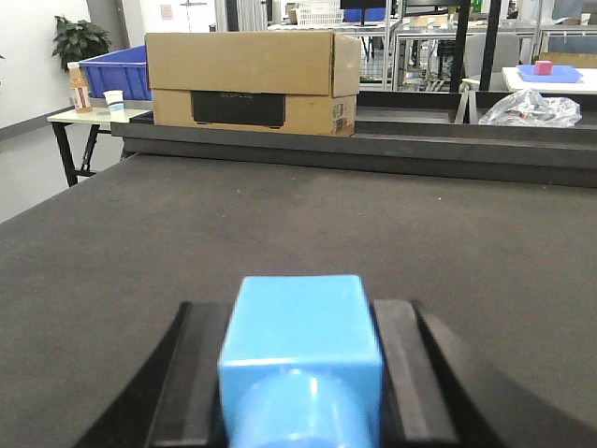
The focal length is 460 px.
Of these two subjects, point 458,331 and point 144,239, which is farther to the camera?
point 144,239

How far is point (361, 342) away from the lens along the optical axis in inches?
3.57

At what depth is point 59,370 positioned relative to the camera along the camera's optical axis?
51.8 centimetres

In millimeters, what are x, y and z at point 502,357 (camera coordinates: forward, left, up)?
(510, -220, -144)

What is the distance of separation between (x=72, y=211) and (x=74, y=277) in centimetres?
25.8

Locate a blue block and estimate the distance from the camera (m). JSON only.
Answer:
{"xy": [303, 341], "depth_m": 0.092}

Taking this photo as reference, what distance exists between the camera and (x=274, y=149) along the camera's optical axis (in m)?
1.06

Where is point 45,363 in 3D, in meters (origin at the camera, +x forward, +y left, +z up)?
(0.529, 0.283, -0.156)

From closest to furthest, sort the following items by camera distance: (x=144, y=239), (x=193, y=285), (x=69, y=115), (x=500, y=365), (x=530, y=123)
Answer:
(x=500, y=365) < (x=193, y=285) < (x=144, y=239) < (x=530, y=123) < (x=69, y=115)

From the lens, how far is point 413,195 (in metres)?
0.89

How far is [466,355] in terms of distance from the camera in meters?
0.09

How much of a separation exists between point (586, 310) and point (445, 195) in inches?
14.19

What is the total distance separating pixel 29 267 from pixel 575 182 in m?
0.96

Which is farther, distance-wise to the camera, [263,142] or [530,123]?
[530,123]

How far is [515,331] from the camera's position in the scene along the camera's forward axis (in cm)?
54.7

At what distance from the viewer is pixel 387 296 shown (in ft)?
2.01

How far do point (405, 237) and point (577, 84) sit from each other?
5.114 feet

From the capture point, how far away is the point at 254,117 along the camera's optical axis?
1.06m
